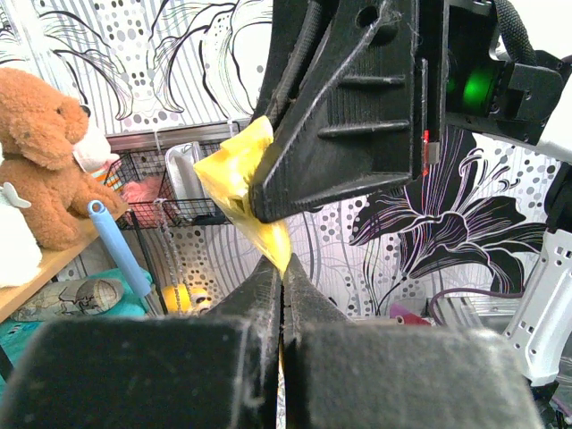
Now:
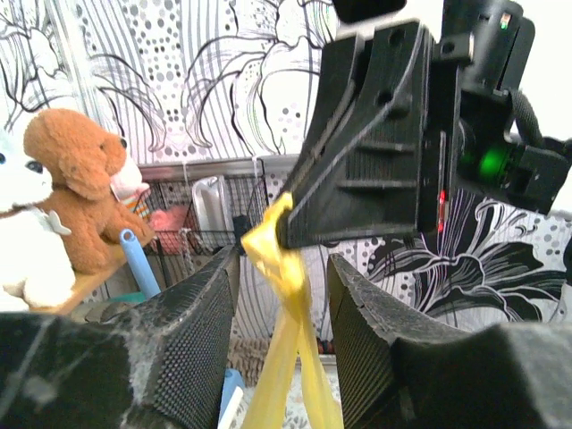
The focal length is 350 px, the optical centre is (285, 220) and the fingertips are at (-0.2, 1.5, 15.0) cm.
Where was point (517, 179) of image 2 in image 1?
[507, 102]
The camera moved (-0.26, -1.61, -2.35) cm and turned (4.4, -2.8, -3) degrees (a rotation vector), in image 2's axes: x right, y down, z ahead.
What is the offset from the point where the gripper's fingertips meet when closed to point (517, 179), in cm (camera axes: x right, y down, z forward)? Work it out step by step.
In image 1: (507, 102)
Lens distortion: small
Corrected for the turn = (507, 102) rotated by (-4.4, 2.8, 3) degrees = (532, 140)
Shift in y = 140 - 179 = -39 px
Pixels from centre = 140 - 220 = -80 px
Depth = (focal length * move down - pixels from centre * move ahead) / shift = (350 * (-1.61) - (-80) * (-2.35)) / (-39) = (-563.5 - 188) / (-39) = -751.5 / (-39) = 19.3 cm
Right of the camera: about 13.0 cm
Down from the camera: about -2.3 cm
From the fingertips = (right, down, depth) - fingertips = (13.0, -2.3, 19.3) - (-0.2, 1.5, 15.0) = (13.2, -3.8, 4.3) cm
Between the fingers? no
